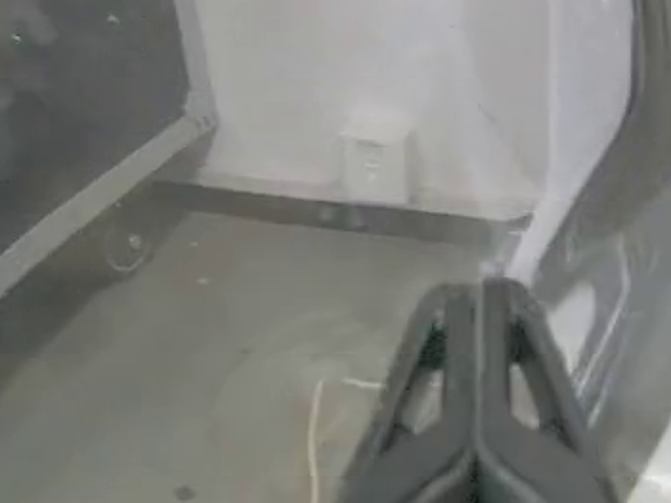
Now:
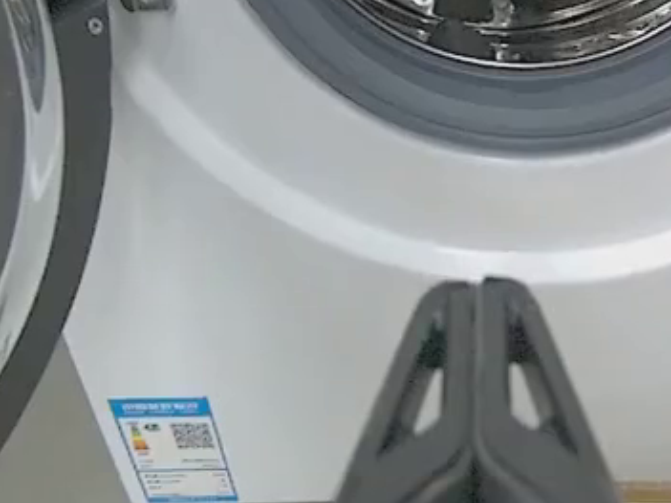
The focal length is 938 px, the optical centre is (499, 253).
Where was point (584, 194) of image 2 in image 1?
out of view
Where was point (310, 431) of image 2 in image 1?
out of view
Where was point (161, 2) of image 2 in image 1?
out of view
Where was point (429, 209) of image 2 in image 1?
out of view
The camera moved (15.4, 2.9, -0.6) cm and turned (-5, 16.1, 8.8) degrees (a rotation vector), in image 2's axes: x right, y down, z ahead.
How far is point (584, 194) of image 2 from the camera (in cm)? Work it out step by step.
In image 1: out of view, so can't triangulate
Depth ≈ 54.6 cm
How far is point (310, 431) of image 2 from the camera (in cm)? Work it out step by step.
In image 1: out of view, so can't triangulate
Depth ≈ 63.9 cm
